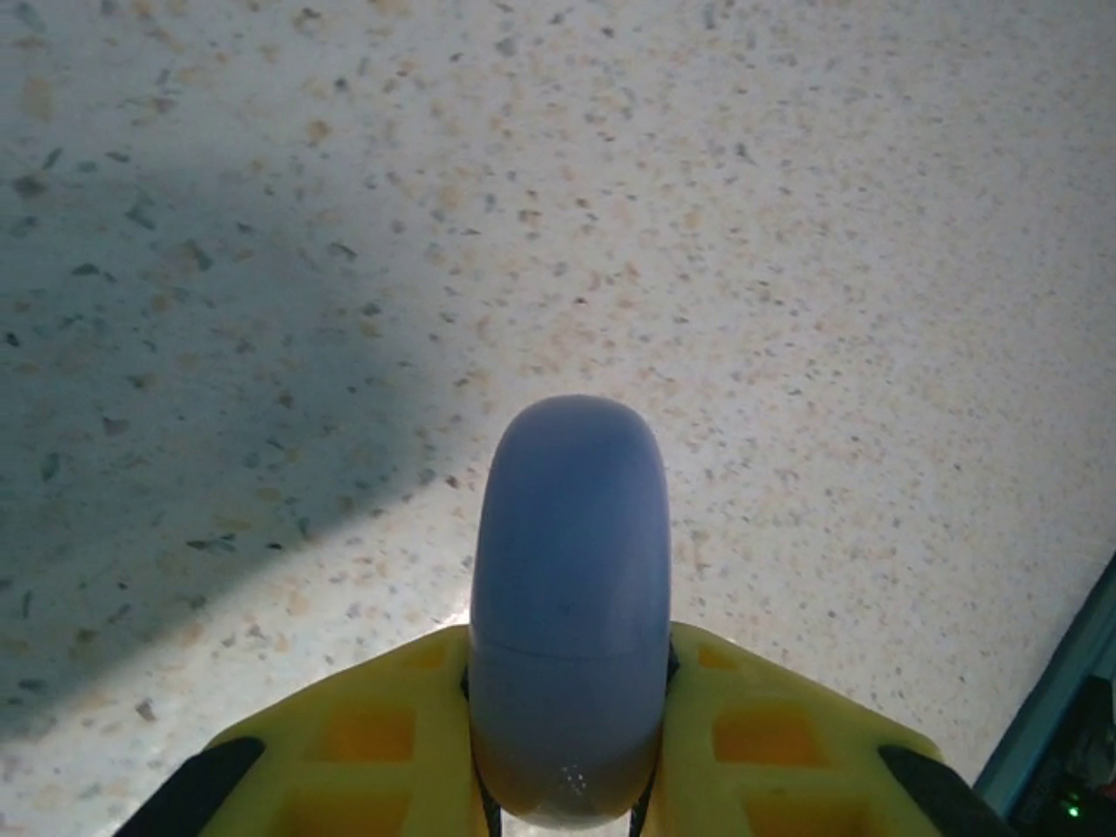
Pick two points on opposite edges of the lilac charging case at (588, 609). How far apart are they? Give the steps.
Physical span ≈ 2.0 cm
Edges: (469, 606), (670, 612)
Span in pixels = √((670 − 469)² + (612 − 606)²) = 201 px
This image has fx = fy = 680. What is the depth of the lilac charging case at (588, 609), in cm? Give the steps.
Distance from the camera = focal length × physical span / span in pixels = 680 × 2.0 / 201 = 6.8 cm
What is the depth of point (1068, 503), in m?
0.35
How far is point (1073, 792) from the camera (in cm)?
35.0
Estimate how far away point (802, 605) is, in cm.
20.6
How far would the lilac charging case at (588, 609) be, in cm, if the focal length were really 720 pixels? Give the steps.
Distance from the camera = focal length × physical span / span in pixels = 720 × 2.0 / 201 = 7.2 cm
